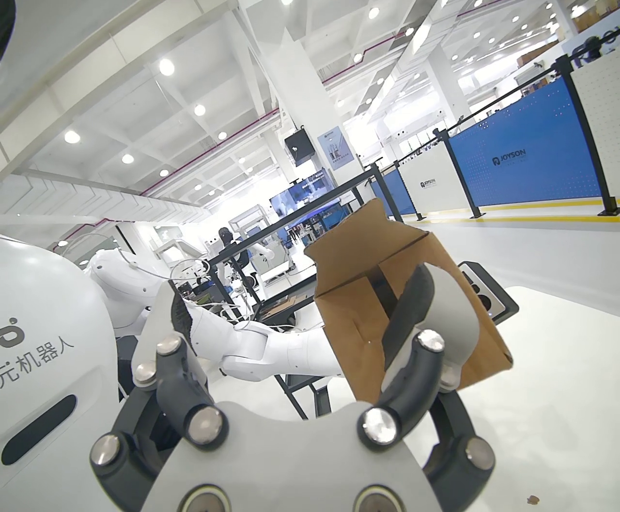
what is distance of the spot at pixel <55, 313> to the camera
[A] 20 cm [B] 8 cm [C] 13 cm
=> [A] 20 cm
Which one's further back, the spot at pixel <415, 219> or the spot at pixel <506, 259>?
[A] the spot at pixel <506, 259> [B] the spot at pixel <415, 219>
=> [B] the spot at pixel <415, 219>
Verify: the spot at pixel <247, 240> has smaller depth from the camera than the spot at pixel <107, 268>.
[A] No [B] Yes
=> [A] No
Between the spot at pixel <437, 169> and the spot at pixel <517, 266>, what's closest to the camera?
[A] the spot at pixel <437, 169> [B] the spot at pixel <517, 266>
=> [B] the spot at pixel <517, 266>
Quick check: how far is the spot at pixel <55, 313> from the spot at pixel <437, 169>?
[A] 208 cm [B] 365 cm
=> [B] 365 cm
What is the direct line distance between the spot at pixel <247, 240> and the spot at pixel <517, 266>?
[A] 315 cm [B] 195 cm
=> [B] 195 cm
